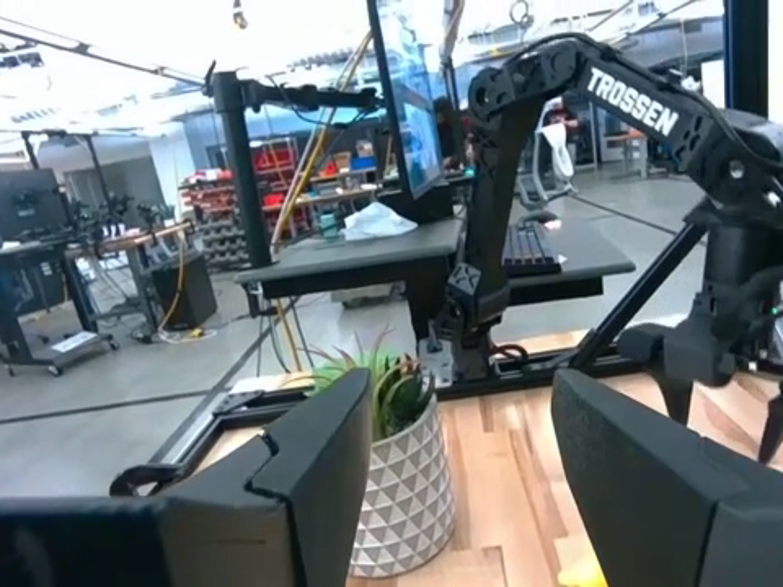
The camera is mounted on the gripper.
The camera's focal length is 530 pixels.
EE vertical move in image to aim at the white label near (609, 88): up
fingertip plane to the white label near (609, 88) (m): 0.403
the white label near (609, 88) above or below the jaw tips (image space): above
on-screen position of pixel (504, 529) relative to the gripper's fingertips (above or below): below
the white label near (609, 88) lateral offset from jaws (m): 0.159 right
